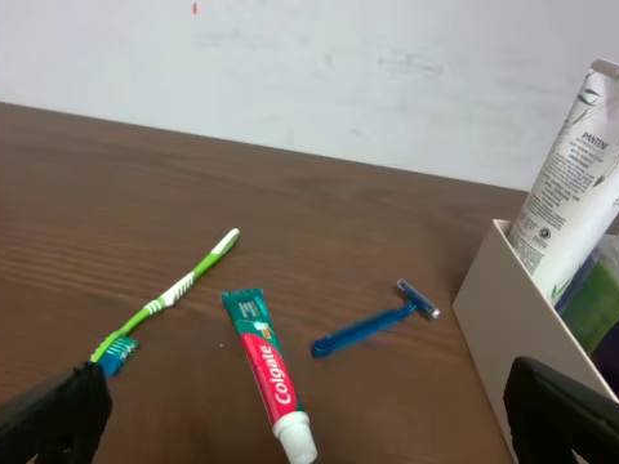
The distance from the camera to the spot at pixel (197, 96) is 57.6 centimeters.
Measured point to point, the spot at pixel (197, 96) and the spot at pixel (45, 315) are 37.7 centimeters apart.
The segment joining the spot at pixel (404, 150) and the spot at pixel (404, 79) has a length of 9.8 centimeters.
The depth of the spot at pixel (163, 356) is 28.3 centimeters.
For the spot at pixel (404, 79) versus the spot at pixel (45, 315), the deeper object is the spot at pixel (404, 79).
